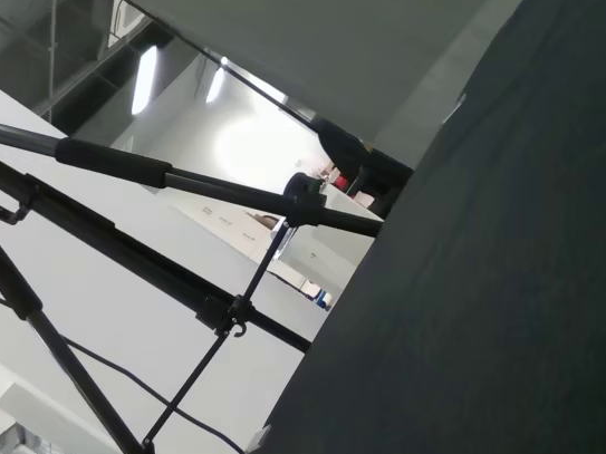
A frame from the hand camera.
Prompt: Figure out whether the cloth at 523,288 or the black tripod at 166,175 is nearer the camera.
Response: The cloth

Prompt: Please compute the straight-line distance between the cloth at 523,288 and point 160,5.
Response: 2.02 m

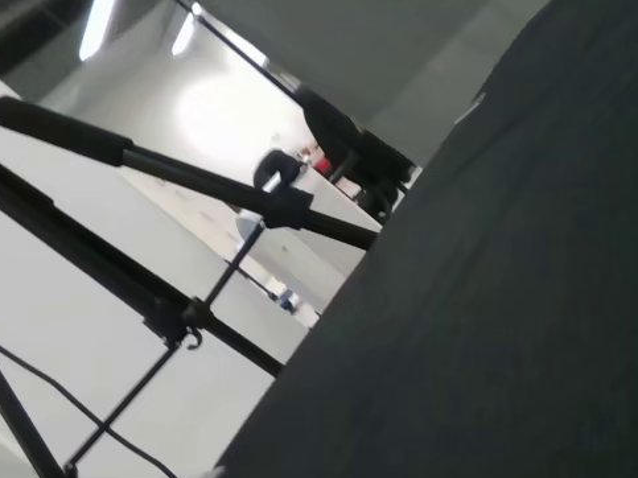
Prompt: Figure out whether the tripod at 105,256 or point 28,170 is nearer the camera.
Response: The tripod at 105,256

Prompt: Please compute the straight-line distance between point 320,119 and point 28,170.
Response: 1.41 m

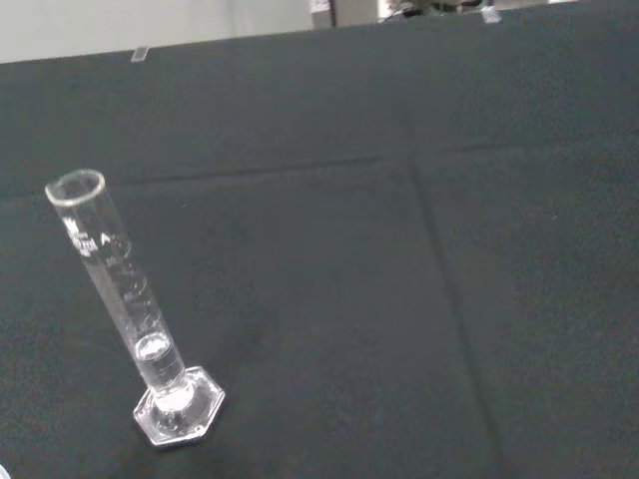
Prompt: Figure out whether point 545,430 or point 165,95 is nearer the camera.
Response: Point 545,430

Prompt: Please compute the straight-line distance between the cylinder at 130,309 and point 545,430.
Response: 0.27 m

